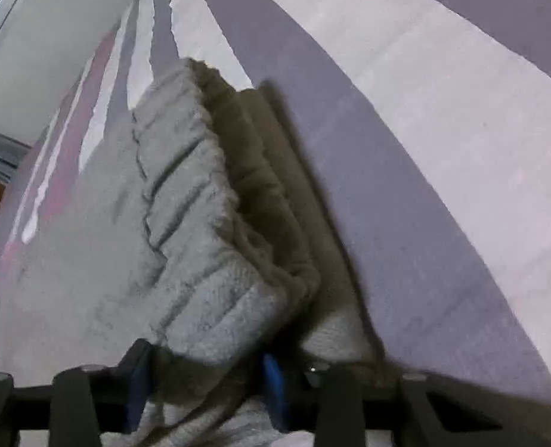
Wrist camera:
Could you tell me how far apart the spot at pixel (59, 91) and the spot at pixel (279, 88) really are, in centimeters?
about 210.0 cm
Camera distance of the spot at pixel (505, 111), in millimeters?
about 136 mm
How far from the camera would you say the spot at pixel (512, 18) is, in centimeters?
about 14.7 cm
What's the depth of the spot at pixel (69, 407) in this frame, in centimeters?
about 7.2 cm
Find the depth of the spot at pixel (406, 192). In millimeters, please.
about 154 mm
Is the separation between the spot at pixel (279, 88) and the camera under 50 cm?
yes
